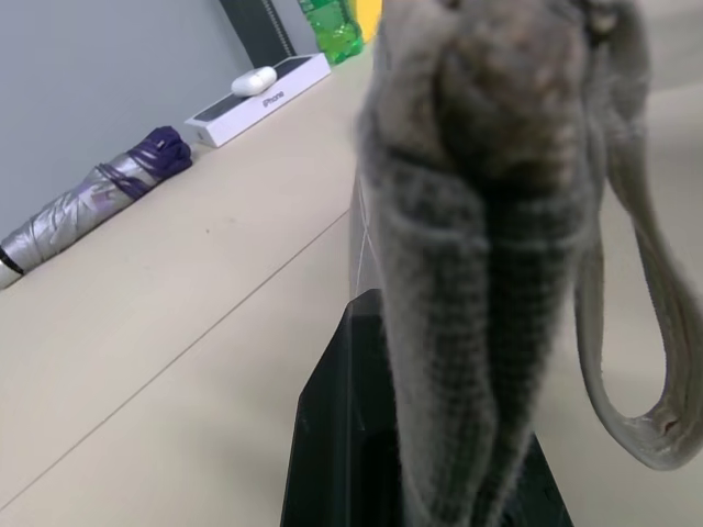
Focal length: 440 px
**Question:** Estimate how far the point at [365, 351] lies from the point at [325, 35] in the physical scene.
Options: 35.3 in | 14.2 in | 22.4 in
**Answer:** 22.4 in

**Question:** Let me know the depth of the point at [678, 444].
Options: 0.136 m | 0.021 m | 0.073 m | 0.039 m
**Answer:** 0.073 m

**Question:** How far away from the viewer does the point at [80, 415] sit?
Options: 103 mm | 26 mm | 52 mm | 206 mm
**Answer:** 206 mm

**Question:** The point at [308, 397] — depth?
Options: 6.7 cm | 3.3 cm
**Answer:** 6.7 cm

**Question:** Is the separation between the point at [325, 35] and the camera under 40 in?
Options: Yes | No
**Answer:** Yes

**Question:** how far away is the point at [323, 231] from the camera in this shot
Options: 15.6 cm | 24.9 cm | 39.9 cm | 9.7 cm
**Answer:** 24.9 cm

